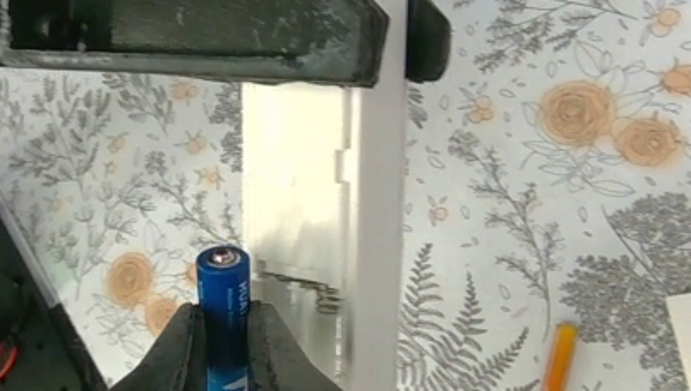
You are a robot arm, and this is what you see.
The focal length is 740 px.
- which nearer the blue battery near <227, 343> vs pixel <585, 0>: blue battery near <227, 343>
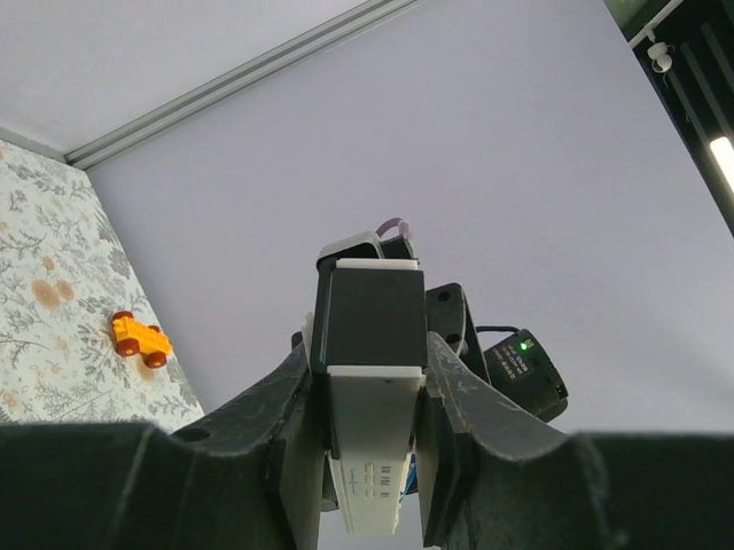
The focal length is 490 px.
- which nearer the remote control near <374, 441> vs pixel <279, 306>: remote control near <374, 441>
